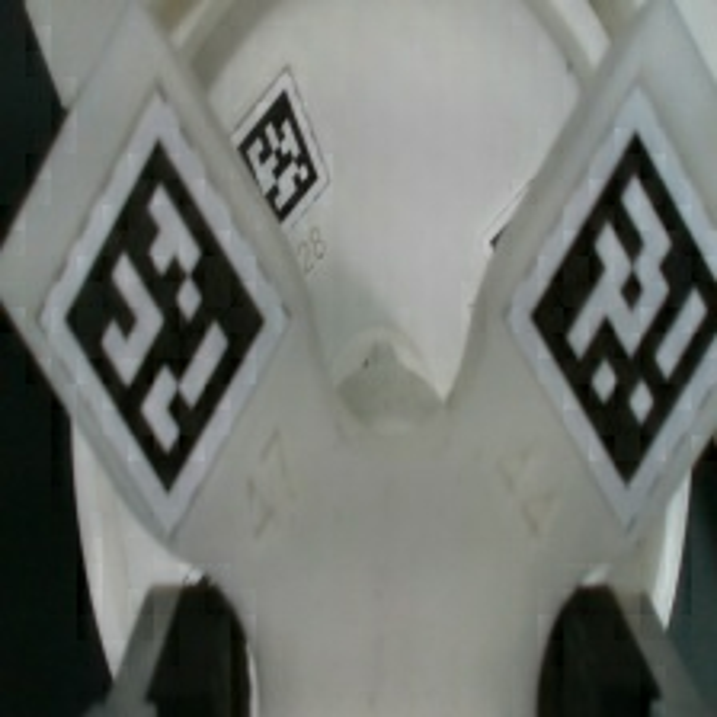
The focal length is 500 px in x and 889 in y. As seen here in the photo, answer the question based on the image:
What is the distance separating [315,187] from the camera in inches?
6.90

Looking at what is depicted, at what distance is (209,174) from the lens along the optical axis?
0.204 feet

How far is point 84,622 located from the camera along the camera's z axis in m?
0.194

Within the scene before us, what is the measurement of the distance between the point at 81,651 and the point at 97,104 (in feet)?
0.575

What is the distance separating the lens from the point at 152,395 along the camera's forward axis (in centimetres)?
6.5

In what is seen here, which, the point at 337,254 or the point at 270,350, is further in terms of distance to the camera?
the point at 337,254

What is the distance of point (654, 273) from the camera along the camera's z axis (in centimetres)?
6.2

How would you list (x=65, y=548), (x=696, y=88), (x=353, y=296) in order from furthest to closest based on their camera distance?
(x=65, y=548)
(x=353, y=296)
(x=696, y=88)

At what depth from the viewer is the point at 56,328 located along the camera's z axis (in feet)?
0.206

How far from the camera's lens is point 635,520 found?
66mm

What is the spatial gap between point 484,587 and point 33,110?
0.186 meters

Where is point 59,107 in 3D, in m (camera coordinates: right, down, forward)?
(-0.107, -0.049, 0.179)

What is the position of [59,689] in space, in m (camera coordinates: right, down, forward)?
(-0.118, 0.074, 0.196)

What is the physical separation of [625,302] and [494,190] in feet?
0.377

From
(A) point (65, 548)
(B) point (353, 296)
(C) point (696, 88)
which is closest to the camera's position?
(C) point (696, 88)

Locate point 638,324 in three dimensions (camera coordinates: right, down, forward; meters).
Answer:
(0.034, -0.002, 0.062)

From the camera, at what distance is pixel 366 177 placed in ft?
0.573

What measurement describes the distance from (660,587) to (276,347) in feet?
0.473

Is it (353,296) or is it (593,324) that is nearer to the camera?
(593,324)

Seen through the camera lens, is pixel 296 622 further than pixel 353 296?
No

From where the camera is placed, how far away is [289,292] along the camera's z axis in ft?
0.213

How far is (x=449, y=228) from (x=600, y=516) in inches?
4.40
